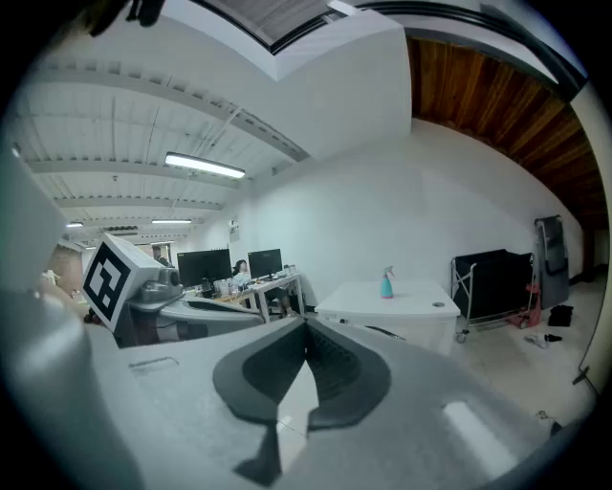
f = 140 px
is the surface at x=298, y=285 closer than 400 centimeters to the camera yes
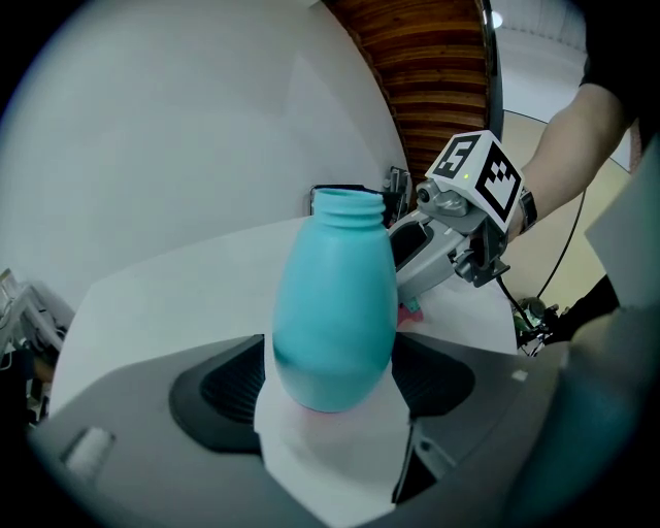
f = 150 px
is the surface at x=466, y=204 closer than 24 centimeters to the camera yes
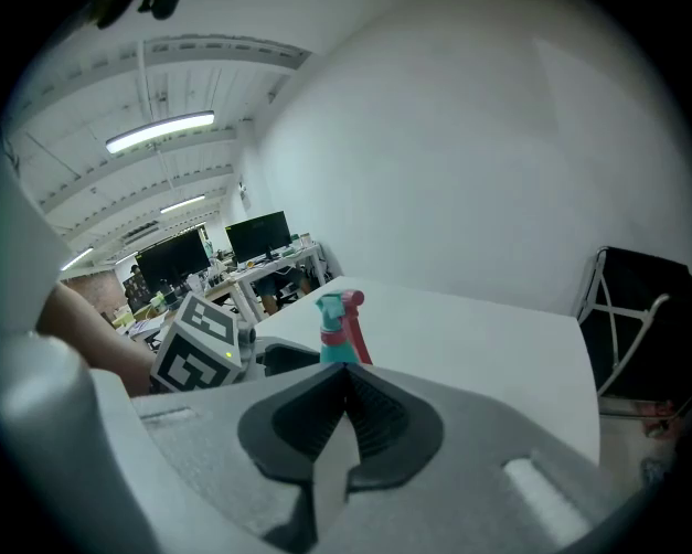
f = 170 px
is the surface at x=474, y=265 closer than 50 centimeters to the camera no
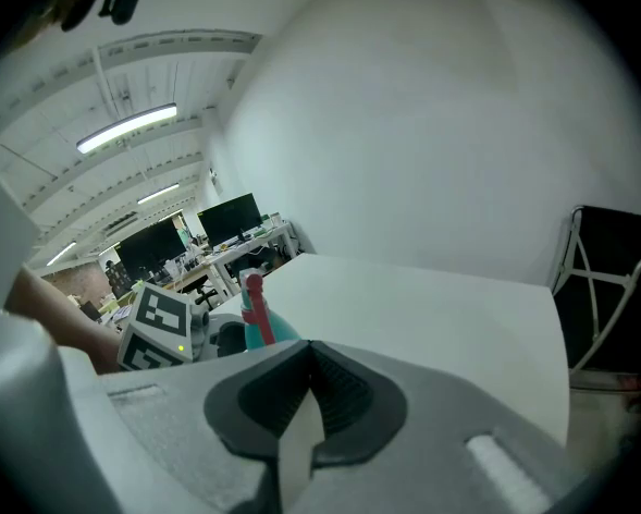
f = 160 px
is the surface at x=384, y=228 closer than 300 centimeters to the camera yes
